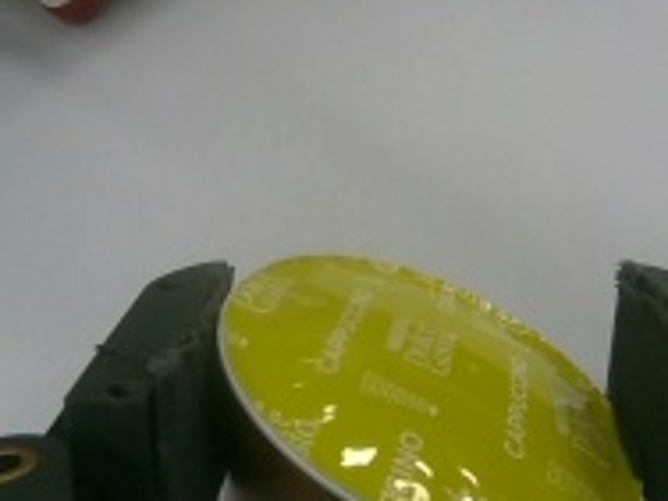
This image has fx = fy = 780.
Give a pixel on a coffee capsule, and its distance along the optical axis in m. Answer: (424, 410), 0.08 meters
How distant is the spot at (179, 236) from the spot at (186, 94)? No need to be exact. Answer: That's roughly 0.04 meters.
